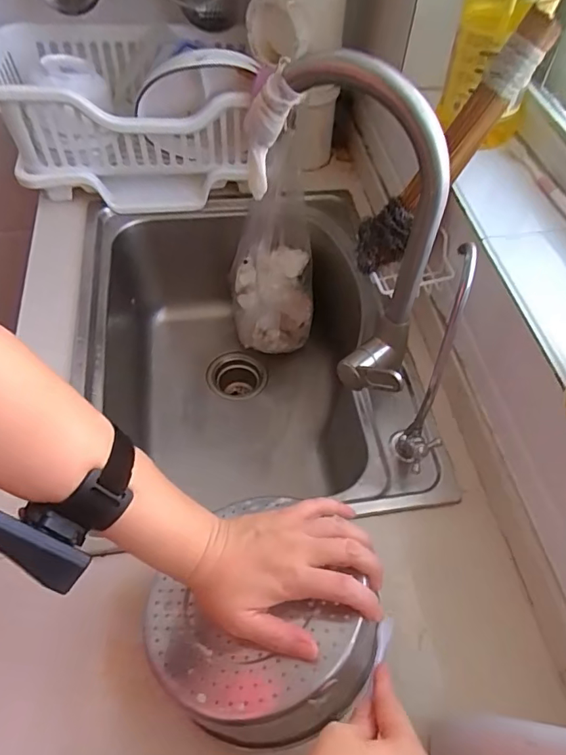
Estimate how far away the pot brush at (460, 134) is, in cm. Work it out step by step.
Edges: (545, 16), (360, 270)
True span parallel to the image plane ≈ 36.9 cm
Span in the image = √((545 − 360)² + (270 − 16)²) = 314 px
Focal length ≈ 490 px
Depth = focal length × true span ÷ span in the image = 490 × 36.9 ÷ 314 = 57.6 cm
